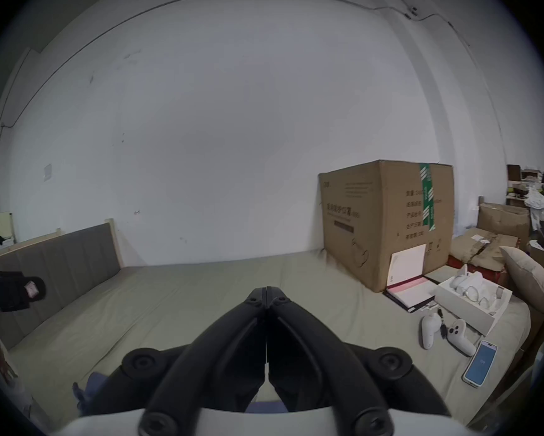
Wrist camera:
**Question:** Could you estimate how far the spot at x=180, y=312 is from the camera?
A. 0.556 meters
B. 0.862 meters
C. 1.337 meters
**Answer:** A

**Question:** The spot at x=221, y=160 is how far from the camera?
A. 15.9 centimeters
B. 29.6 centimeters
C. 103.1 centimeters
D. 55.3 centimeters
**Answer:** C

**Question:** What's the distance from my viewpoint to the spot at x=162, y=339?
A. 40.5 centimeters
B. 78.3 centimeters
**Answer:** A

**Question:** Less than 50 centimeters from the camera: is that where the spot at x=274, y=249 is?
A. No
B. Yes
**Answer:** A

